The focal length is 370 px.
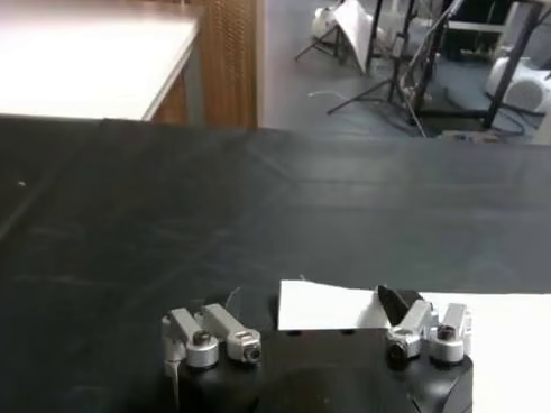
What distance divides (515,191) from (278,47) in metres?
3.334

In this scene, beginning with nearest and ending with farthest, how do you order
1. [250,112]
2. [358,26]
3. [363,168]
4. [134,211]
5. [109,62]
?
1. [134,211]
2. [363,168]
3. [109,62]
4. [250,112]
5. [358,26]

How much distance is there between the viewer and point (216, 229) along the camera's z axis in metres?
0.264

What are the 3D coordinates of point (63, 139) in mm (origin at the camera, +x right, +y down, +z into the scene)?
(-192, -61, 346)

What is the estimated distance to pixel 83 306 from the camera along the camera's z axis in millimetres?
213

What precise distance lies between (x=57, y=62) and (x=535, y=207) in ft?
1.955

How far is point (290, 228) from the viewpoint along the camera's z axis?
26.8 centimetres

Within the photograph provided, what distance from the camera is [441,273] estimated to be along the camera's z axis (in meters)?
0.239

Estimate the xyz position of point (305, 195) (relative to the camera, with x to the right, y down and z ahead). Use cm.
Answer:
(2.5, -0.9, 29.7)

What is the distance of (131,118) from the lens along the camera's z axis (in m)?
0.406

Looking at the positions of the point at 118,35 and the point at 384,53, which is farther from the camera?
the point at 384,53

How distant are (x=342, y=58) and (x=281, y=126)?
4.500 ft

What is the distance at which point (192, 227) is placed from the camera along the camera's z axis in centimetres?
26.5

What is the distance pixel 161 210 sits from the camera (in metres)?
0.277

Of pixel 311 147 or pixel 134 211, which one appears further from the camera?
pixel 311 147

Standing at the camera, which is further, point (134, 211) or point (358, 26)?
point (358, 26)

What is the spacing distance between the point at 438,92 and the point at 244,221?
9.150 feet

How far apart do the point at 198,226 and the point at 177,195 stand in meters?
0.040

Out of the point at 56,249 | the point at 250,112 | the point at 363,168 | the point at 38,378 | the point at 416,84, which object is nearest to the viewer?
the point at 38,378

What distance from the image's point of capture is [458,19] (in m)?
3.256

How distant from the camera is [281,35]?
3.647m

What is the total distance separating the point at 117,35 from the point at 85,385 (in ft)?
1.981

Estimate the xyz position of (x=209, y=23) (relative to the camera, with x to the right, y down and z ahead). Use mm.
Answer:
(-146, -406, 824)
